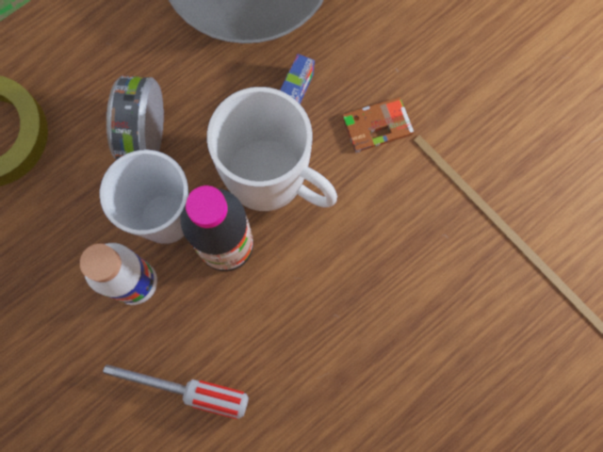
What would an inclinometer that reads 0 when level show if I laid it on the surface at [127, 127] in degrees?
30
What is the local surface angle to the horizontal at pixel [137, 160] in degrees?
83
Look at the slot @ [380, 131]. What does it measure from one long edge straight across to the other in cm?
1
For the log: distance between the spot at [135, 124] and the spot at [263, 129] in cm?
13
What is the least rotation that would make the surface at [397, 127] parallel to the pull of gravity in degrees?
90
